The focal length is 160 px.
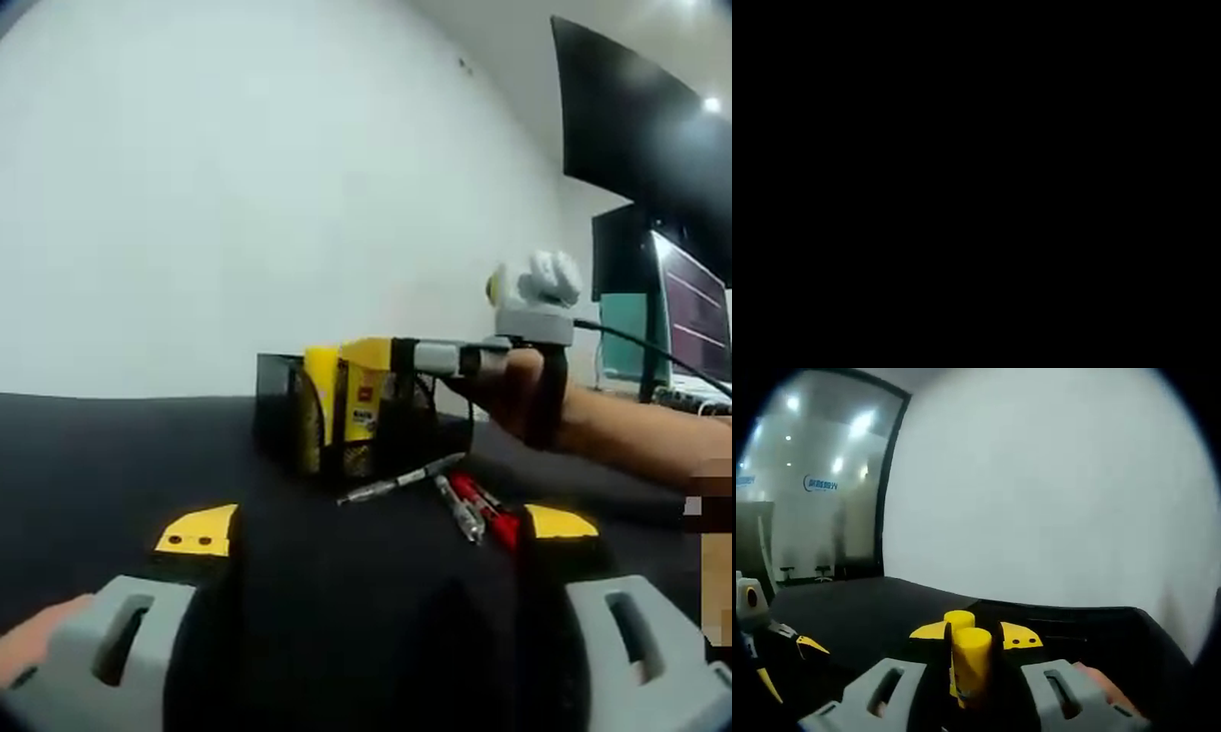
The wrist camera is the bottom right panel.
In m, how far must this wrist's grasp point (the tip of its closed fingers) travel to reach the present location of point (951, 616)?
0.036

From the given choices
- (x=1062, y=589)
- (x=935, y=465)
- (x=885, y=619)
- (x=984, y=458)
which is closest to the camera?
(x=885, y=619)

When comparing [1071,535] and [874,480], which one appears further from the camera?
[874,480]

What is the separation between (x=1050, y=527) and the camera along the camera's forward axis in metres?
0.415

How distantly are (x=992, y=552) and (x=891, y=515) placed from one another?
656 mm

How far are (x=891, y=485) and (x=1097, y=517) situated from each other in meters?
1.032

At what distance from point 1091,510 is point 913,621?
1.767ft

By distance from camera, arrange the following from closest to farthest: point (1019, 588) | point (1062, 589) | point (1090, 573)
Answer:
point (1090, 573)
point (1062, 589)
point (1019, 588)

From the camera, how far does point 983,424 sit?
50.2 cm

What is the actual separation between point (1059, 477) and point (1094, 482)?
0.108 meters

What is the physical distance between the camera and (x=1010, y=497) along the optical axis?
0.472 metres

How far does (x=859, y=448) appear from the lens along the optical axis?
25.83 inches

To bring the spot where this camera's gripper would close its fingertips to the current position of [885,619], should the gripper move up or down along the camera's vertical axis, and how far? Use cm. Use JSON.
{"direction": "down", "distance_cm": 11.2}

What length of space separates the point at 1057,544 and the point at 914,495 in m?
0.645

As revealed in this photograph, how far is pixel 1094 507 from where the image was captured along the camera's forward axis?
34.3cm

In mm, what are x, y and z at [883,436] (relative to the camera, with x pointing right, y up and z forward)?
(-678, 819, 786)

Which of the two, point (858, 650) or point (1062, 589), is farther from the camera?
point (1062, 589)

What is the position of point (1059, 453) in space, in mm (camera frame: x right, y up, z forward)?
(250, 297, 379)

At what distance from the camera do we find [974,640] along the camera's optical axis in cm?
9.6

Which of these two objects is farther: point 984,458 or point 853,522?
point 853,522

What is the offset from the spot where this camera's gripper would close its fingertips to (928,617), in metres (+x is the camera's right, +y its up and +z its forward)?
(-0.134, -0.112, 0.233)

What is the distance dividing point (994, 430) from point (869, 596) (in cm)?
76.2

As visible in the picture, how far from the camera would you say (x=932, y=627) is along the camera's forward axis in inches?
3.67

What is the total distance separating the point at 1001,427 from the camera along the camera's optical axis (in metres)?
0.467

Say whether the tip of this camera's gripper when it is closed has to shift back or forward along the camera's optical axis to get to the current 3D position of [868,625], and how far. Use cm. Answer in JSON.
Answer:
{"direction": "forward", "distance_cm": 14.0}

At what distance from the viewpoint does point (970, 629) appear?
0.354 ft

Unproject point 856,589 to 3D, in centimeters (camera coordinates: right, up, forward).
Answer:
(-48.8, -16.0, 50.0)
